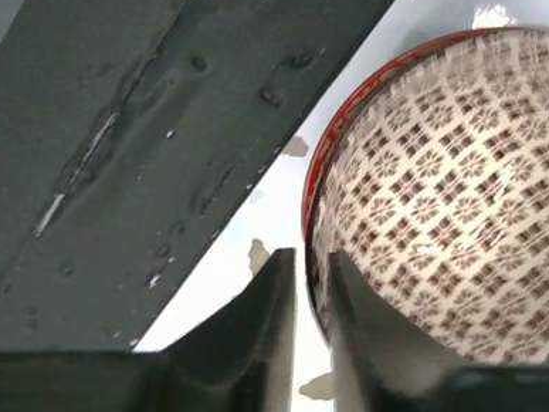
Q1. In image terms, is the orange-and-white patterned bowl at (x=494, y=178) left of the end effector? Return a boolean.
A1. false

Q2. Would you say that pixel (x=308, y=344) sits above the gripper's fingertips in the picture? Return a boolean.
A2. false

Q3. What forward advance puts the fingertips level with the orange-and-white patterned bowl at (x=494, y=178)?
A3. 3.6 cm

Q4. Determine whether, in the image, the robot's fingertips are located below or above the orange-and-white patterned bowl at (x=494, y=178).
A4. below

